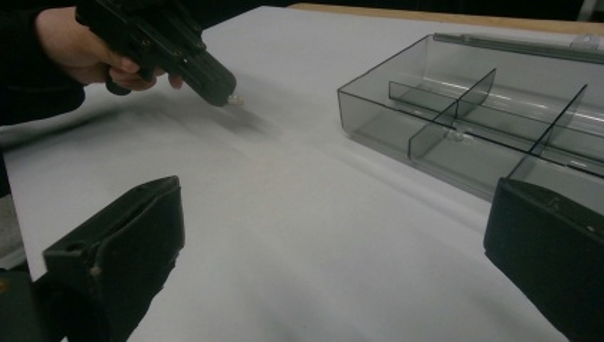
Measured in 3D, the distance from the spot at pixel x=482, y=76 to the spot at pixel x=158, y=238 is 28.2 centimeters.
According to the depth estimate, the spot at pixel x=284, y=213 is 20.5 centimeters from the camera.
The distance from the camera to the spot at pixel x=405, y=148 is 20.9 centimeters.
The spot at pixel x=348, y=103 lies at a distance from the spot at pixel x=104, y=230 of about 18.8 centimeters.
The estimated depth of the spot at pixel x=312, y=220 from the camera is 19.7 centimeters.
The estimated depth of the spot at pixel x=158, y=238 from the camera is 7.3 centimeters.
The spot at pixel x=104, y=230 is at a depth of 6.0 centimeters.
